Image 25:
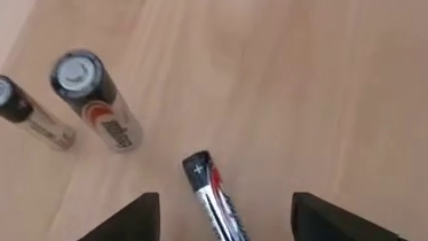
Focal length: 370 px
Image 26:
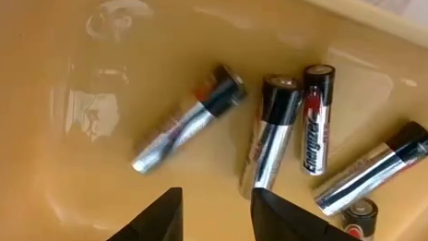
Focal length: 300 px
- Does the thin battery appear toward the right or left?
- right
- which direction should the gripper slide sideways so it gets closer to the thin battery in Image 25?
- left
